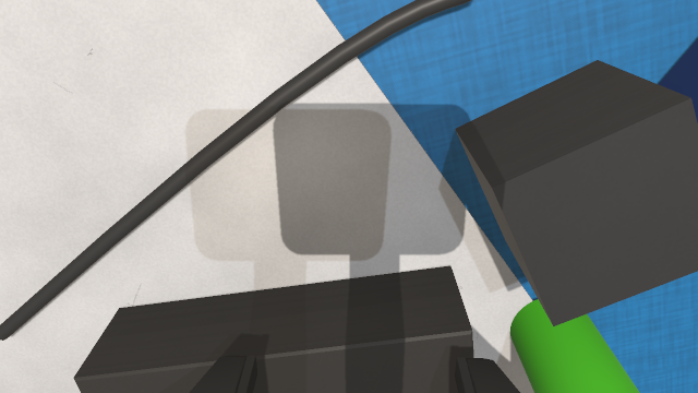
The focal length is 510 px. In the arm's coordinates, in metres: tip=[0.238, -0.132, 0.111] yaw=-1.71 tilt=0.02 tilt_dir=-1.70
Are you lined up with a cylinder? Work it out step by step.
Cylinder: pixel (566, 355)
Spot straight below the gripper: (354, 274)
Gap right in the image: about 0.055 m
Gap up in the image: about -0.009 m
Image right, in the arm's axes = (cos(yaw), sin(yaw)) = (cos(-1.71), sin(-1.71)) = (-0.139, -0.990)
Image up, in the arm's axes = (-sin(yaw), cos(yaw)) = (0.990, -0.139)
Move = gap right * image right + gap up * image up = 0.055 * (-0.139, -0.990) + (-0.009) * (0.990, -0.139) = (-0.017, -0.053) m
Goal = tip + move = (0.238, -0.132) + (-0.017, -0.053) = (0.221, -0.185) m
Distance to move = sqrt((-0.017)^2 + (-0.053)^2) = 0.056 m
Lined up (within 0.02 m)? 0.056 >= 0.02, so no
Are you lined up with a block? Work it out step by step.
Block: pixel (293, 338)
Spot straight below the gripper: (354, 274)
Gap right in the image: about -0.016 m
Gap up in the image: about -0.003 m
Image right, in the arm's axes = (cos(yaw), sin(yaw)) = (cos(-1.71), sin(-1.71)) = (-0.139, -0.990)
Image up, in the arm's axes = (-sin(yaw), cos(yaw)) = (0.990, -0.139)
Move = gap right * image right + gap up * image up = -0.016 * (-0.139, -0.990) + (-0.003) * (0.990, -0.139) = (-0.001, 0.016) m
Goal = tip + move = (0.238, -0.132) + (-0.001, 0.016) = (0.237, -0.116) m
Distance to move = sqrt((-0.001)^2 + 0.016^2) = 0.016 m
Lined up (within 0.02 m)? 0.016 < 0.02, so yes
